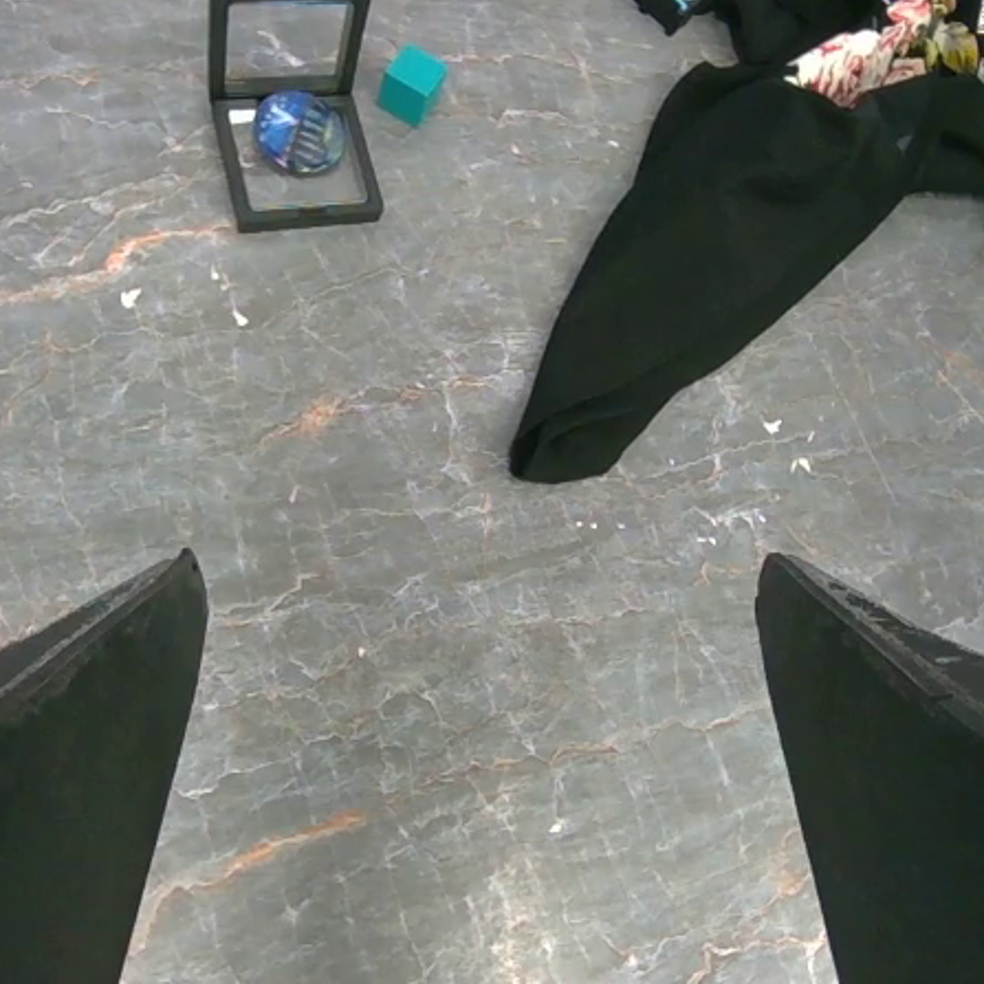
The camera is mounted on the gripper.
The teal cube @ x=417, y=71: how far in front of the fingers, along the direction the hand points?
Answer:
~36.8 cm.
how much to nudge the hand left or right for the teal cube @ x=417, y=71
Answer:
3.3 cm left.
